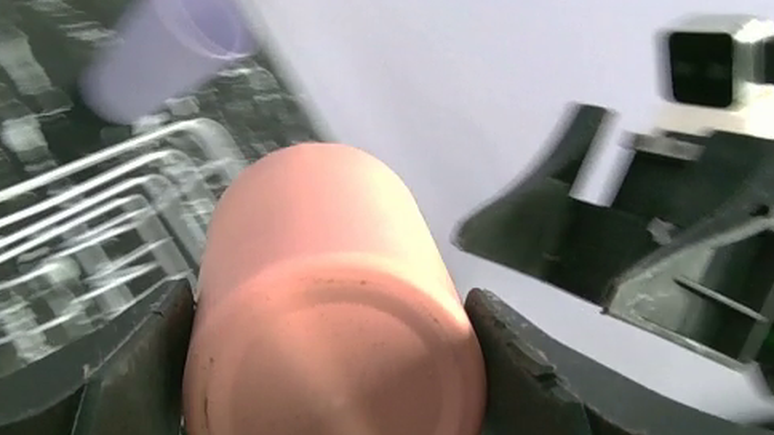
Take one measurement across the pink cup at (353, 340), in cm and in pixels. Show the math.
Physical span ~ 5.4 cm
Edges: (192, 340), (475, 340)
Span in the image = 475 - 192 = 283 px
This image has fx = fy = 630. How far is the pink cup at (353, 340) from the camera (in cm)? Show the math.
Depth = focal length * physical span / span in the image = 630 * 5.4 / 283 = 12.0 cm
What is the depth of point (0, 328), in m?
0.396
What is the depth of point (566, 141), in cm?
33.8
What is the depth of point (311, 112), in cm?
80.6
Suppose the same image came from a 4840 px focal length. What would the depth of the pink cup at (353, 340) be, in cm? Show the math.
Depth = focal length * physical span / span in the image = 4840 * 5.4 / 283 = 92.4 cm
